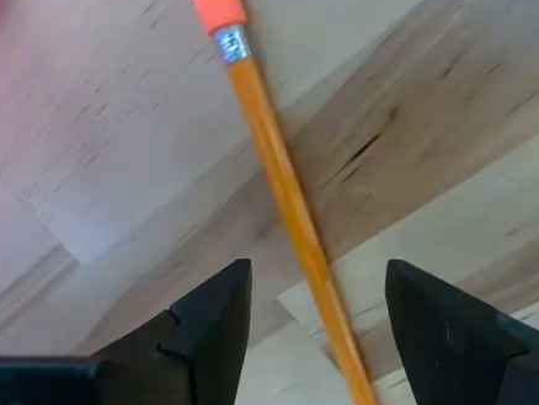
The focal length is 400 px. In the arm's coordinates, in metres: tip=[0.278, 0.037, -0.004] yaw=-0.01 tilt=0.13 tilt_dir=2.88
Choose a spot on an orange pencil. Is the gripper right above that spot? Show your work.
Orange pencil: pixel (288, 193)
Going straight down, the gripper lands at: (327, 264)
Gap right in the image ~ -0.011 m
Gap up in the image ~ 0.022 m
Image right, in the arm's axes = (cos(yaw), sin(yaw)) = (cos(-0.01), sin(-0.01)) = (1.000, -0.010)
Image up, in the arm's axes = (-sin(yaw), cos(yaw)) = (0.010, 1.000)
Move = gap right * image right + gap up * image up = -0.011 * (1.000, -0.010) + 0.022 * (0.010, 1.000) = (-0.011, 0.022) m
New position = tip + move = (0.278, 0.037) + (-0.011, 0.022) = (0.267, 0.059) m
Length of the move = sqrt((-0.011)**2 + 0.022**2) = 0.025 m
Lined up (within 0.02 m)? 0.025 >= 0.02, so no
